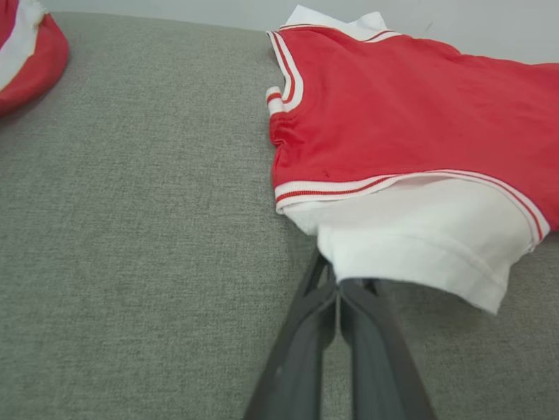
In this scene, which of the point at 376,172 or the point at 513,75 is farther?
the point at 513,75

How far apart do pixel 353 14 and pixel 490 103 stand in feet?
1.178

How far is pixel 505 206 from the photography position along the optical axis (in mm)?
146

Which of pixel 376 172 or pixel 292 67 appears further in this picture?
pixel 292 67

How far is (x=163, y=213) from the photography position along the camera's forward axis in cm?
18.7

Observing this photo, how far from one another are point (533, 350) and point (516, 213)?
0.069 meters

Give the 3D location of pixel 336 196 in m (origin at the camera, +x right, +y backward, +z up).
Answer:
(0.030, -0.181, 0.007)

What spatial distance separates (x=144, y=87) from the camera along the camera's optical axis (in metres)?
0.264

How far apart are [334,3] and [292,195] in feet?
1.565

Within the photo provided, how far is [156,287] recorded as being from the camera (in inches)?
6.40

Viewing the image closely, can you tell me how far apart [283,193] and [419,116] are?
12.7 cm

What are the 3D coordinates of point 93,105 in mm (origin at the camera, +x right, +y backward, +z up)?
(-120, -243, 68)

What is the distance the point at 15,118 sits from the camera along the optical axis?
0.229m

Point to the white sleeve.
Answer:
(426, 240)

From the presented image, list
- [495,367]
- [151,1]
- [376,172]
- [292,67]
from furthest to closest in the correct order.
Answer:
[151,1] → [292,67] → [376,172] → [495,367]

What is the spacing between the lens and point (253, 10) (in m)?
0.543

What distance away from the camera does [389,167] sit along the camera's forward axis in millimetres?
200

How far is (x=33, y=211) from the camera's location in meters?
0.183
